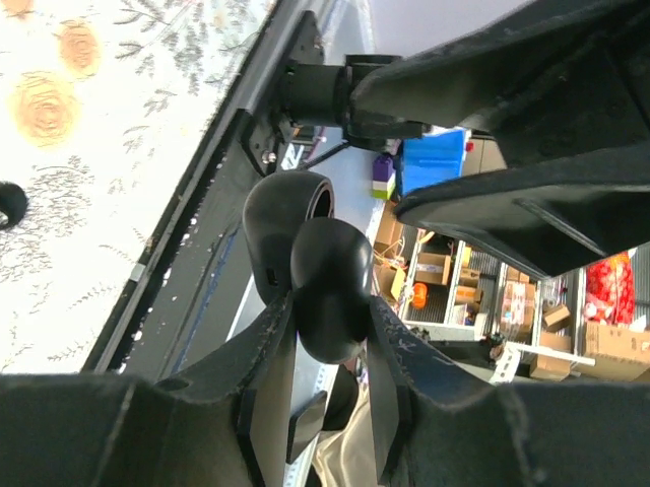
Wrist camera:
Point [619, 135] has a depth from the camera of 0.148 metres.
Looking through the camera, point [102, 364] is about 0.298 metres away.
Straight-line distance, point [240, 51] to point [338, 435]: 0.916 metres.
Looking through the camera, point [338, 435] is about 1.043 metres away.
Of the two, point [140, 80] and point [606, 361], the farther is point [606, 361].
